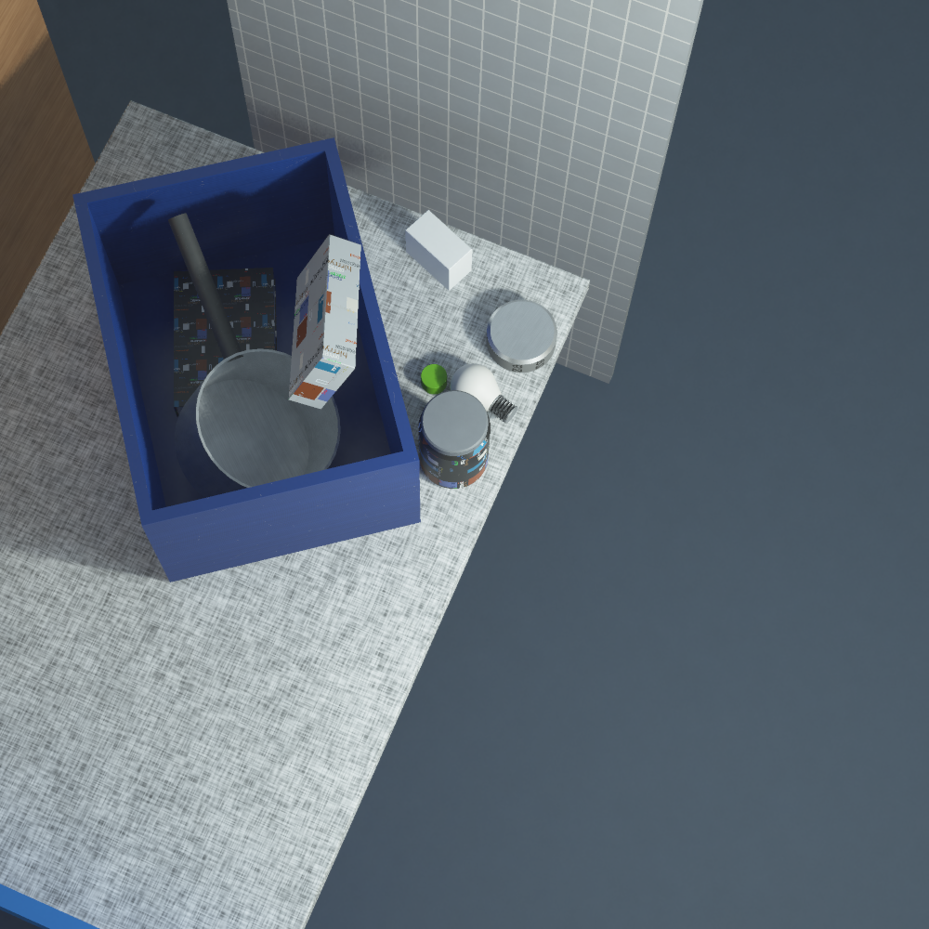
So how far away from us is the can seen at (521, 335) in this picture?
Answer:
I'd say 7 ft.
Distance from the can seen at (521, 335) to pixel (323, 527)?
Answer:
Around 1 ft, point to point.
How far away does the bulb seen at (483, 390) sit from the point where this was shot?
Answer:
About 7 ft.
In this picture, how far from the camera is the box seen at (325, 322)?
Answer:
I'd say 6 ft.
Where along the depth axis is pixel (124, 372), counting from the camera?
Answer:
Around 7 ft.
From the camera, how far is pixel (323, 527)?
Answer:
Close to 7 ft.
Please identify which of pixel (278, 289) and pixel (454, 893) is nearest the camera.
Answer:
Pixel (278, 289) is in front.
